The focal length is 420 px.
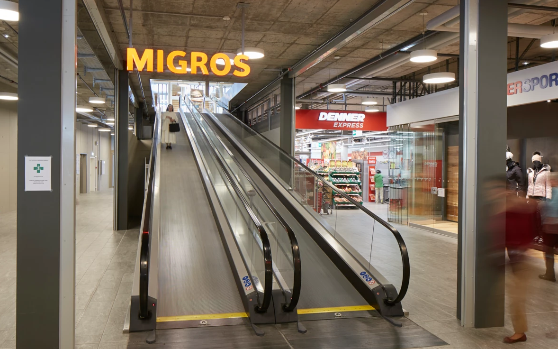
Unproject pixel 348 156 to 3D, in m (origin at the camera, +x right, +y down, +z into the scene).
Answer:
(5.02, -1.29, 30.74)

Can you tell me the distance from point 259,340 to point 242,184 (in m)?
3.71

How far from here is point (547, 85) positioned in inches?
314

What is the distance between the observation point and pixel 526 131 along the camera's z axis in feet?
34.8

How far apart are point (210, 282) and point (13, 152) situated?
13.0 m

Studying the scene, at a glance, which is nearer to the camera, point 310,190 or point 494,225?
point 494,225

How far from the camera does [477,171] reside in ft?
14.6

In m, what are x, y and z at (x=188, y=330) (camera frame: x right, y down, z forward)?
(-0.91, 1.57, 4.26)

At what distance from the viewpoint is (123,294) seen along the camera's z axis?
17.7 ft

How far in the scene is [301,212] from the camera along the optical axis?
7532 mm

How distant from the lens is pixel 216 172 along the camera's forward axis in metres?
9.44

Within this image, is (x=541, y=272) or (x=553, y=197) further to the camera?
(x=541, y=272)

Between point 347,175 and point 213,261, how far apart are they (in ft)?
41.6

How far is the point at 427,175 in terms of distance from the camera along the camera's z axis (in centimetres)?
1250

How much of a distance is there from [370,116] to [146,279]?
1287cm

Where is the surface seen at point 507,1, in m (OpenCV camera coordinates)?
(2.39, -1.81, 4.47)

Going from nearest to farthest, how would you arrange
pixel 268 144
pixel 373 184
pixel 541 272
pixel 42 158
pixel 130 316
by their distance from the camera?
1. pixel 42 158
2. pixel 130 316
3. pixel 541 272
4. pixel 268 144
5. pixel 373 184

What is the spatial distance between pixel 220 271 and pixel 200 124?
12.4 meters

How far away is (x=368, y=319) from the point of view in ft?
15.4

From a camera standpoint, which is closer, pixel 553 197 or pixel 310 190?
pixel 553 197

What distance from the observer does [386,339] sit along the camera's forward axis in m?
4.15

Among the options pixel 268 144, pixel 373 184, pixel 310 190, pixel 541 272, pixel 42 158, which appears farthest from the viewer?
pixel 373 184

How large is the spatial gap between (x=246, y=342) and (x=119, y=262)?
3.87 m
